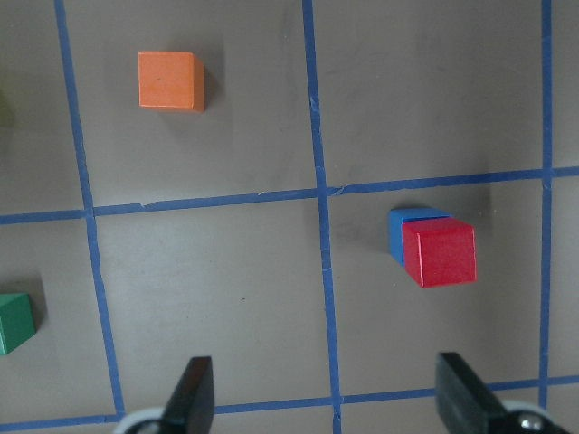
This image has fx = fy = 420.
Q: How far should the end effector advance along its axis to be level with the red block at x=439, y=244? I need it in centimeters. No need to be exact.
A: 19 centimeters along the approach axis.
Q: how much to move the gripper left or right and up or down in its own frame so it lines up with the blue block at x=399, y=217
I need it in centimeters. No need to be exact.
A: It's 9 centimeters to the right and 3 centimeters up.
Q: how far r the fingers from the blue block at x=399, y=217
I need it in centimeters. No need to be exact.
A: The gap is 27 centimeters.
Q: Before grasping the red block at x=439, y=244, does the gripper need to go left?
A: No.
